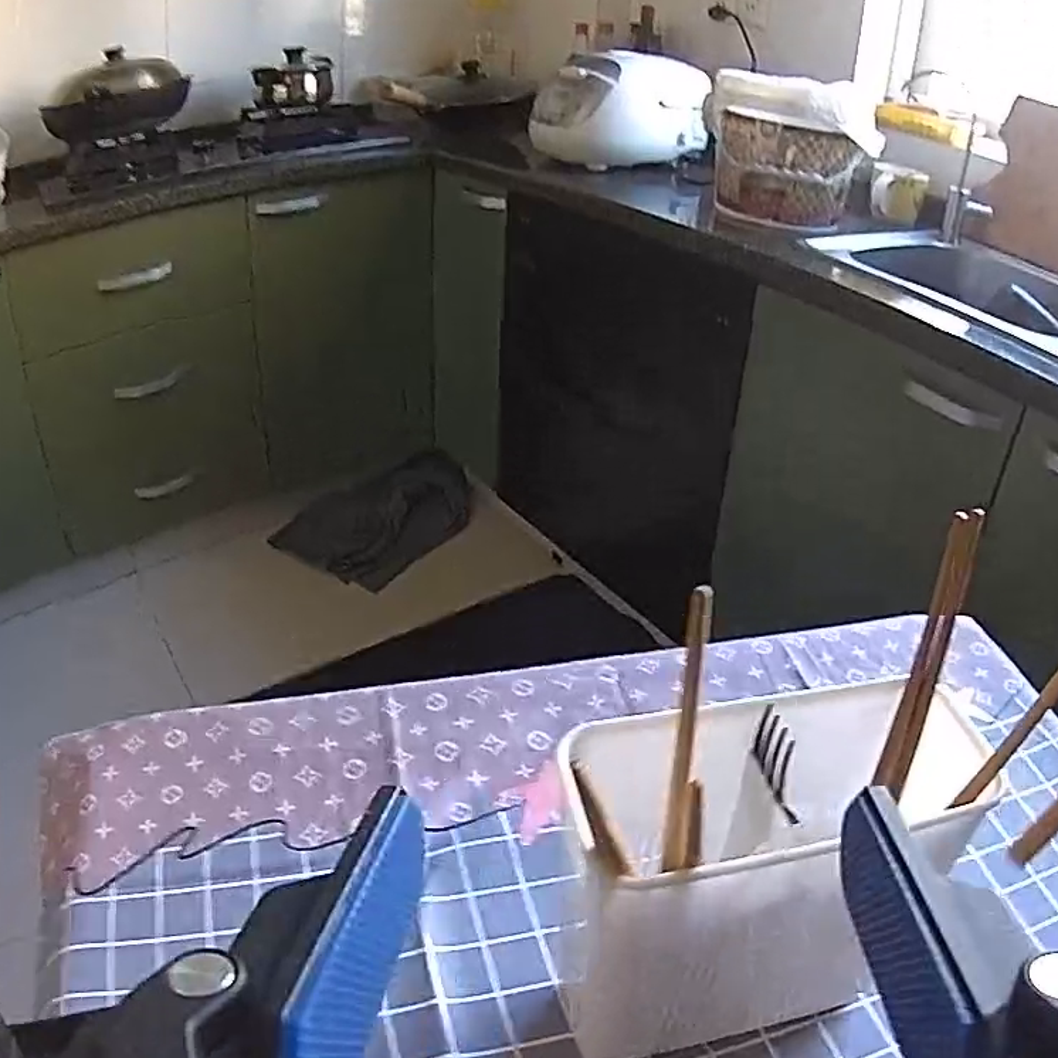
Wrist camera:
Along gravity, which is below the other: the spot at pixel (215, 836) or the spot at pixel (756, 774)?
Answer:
The spot at pixel (215, 836).
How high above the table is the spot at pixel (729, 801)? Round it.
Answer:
0.12 metres.
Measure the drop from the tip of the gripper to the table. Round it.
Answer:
0.25 metres.
